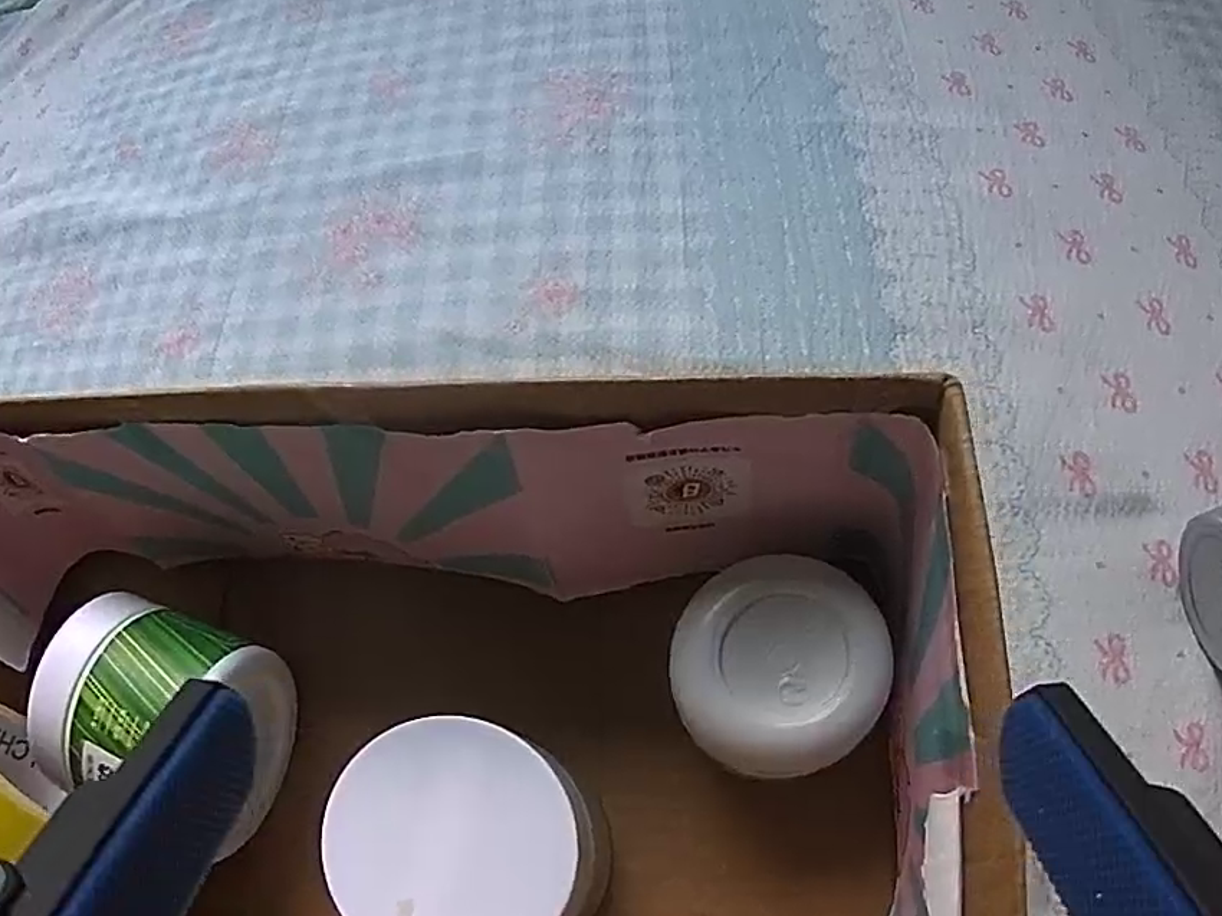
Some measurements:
1. Which way does the small white bottle near (x=781, y=667) have to go in the picture to reach the flat white lid near (x=457, y=847)? Up or down?
down
2. Horizontal position check: is the flat white lid near (x=457, y=847) right or left of the small white bottle near (x=781, y=667) in the image?
left
3. Check this for me: is the small white bottle near (x=781, y=667) narrower than 0.037 m? (Y/N)
N
